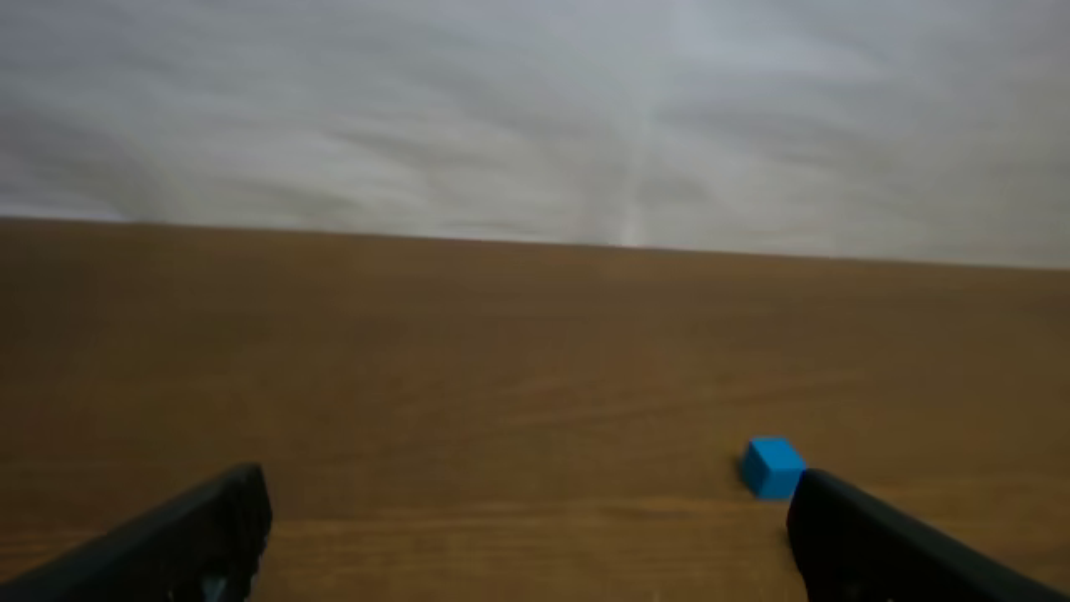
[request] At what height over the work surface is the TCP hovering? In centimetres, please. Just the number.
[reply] 18.0
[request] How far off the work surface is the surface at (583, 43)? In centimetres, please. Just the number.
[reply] 22.2
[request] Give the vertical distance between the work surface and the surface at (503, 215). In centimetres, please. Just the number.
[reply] 3.0
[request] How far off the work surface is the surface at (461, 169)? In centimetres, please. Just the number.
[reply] 8.1
